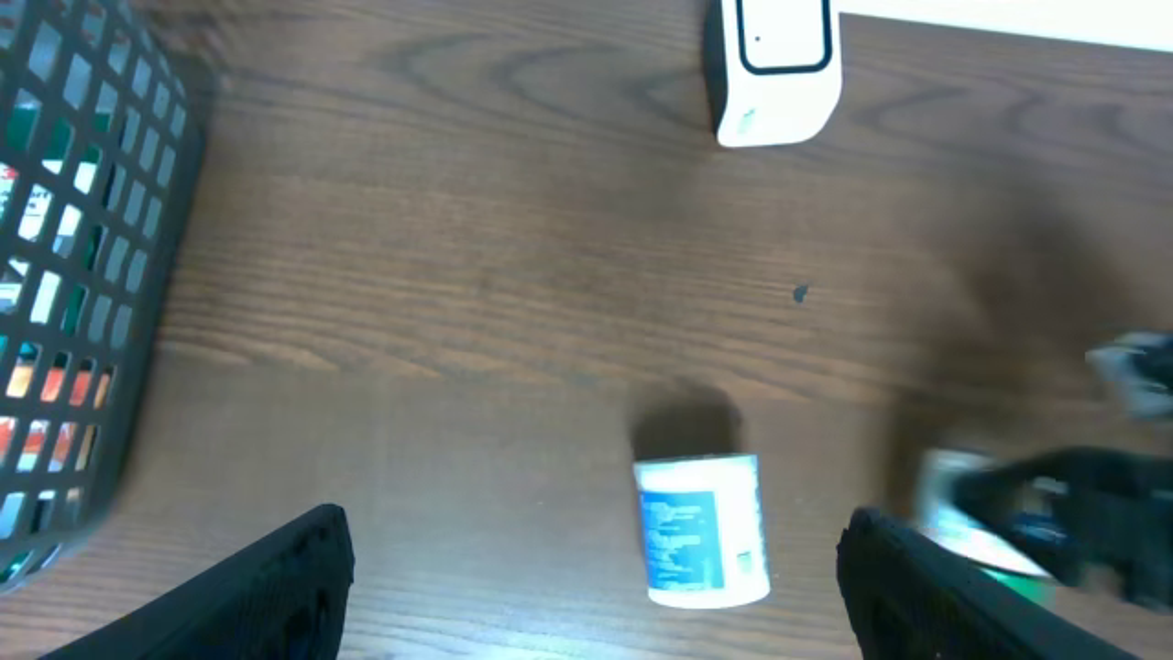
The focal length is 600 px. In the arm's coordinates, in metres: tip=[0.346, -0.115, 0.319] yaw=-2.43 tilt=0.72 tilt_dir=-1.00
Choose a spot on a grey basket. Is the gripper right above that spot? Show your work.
Grey basket: at (103, 140)
Going straight down, the gripper lands at: (532, 495)
Gap right in the image ≈ -0.252 m
Gap up in the image ≈ 0.196 m
Image right, in the arm's axes = (cos(yaw), sin(yaw)) = (cos(-2.43), sin(-2.43)) = (-0.757, -0.653)
Image up, in the arm's axes = (-sin(yaw), cos(yaw)) = (0.653, -0.757)
Move = gap right × image right + gap up × image up = -0.252 × (-0.757, -0.653) + 0.196 × (0.653, -0.757) = (0.319, 0.016) m
New position = tip + move = (0.346, -0.115) + (0.319, 0.016) = (0.665, -0.099) m
Length of the move = √(0.319² + 0.016²) = 0.319 m
Lined up (within 0.02 m)? 0.319 ≥ 0.02, so no
